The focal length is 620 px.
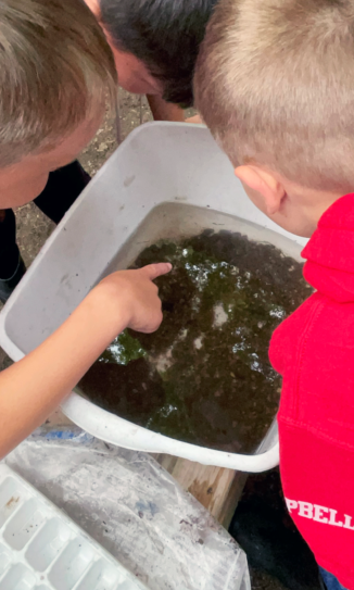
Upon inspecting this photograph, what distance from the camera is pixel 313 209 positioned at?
0.73 metres

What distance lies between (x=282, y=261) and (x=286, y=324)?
0.58m

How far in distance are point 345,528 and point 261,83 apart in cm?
50

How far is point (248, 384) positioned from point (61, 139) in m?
0.57

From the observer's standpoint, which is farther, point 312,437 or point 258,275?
point 258,275

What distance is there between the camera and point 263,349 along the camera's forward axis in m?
1.12

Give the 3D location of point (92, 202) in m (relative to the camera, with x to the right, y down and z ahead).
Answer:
(-0.15, -0.16, 1.08)

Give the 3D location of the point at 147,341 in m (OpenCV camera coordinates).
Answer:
(-0.05, 0.09, 1.12)

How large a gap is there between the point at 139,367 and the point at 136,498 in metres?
0.25

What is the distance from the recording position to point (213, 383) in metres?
1.08

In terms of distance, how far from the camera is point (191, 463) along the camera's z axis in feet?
3.14

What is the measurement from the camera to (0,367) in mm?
1462

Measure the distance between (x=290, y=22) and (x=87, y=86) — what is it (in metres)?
0.23

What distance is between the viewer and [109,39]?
2.83ft

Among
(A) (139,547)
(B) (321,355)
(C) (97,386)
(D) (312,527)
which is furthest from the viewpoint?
(C) (97,386)

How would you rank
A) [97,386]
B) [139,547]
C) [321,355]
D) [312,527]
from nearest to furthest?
[321,355] → [312,527] → [139,547] → [97,386]

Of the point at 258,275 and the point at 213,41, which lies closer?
the point at 213,41

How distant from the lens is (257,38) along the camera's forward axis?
70 cm

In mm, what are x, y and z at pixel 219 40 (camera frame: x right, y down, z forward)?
(49, -290, 739)

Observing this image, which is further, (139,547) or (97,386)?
(97,386)

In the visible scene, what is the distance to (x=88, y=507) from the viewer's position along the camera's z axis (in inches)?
36.2

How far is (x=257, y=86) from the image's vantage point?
702 mm

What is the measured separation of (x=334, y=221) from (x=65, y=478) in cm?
59
